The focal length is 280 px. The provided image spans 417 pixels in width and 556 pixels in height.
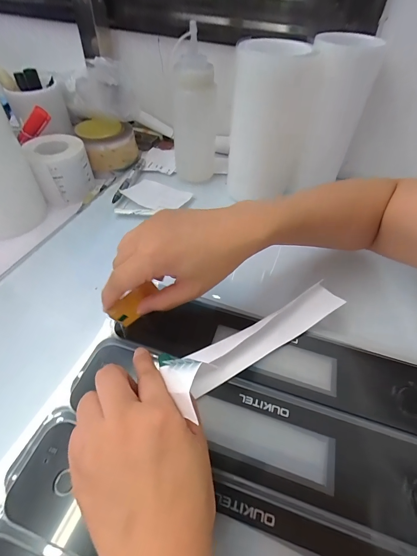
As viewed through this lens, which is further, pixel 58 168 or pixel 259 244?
pixel 58 168

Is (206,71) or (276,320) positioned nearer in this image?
(276,320)

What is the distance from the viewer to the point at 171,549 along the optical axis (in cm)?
14.8

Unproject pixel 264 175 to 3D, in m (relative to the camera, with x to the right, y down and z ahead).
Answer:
(0.127, -0.232, 0.636)

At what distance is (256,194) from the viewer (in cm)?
70.3

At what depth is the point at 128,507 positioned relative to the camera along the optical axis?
15.6 centimetres

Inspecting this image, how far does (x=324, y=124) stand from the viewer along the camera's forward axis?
47.1 cm

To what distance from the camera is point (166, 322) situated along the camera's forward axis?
30.4 centimetres

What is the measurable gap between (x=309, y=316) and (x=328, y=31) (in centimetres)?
36.7

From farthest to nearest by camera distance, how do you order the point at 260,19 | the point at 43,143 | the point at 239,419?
1. the point at 43,143
2. the point at 260,19
3. the point at 239,419

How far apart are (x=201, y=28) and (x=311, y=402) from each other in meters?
0.578

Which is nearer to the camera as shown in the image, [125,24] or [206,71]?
[206,71]

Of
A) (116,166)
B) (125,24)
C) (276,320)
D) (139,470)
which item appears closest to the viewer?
(139,470)

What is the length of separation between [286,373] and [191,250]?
0.144 m

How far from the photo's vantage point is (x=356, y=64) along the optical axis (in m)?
0.332

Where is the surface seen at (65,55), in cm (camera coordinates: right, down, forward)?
(-27.0, -42.0, 53.3)

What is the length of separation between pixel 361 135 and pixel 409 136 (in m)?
0.110

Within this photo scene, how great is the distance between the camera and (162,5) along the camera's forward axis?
47.0 cm

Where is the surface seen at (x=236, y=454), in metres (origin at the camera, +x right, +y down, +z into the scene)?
(0.022, 0.136, 0.218)

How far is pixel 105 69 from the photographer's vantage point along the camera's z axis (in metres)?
0.445

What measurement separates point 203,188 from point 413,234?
33.5 centimetres

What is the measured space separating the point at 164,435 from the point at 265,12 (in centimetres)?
52.1

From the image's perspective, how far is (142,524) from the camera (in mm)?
152
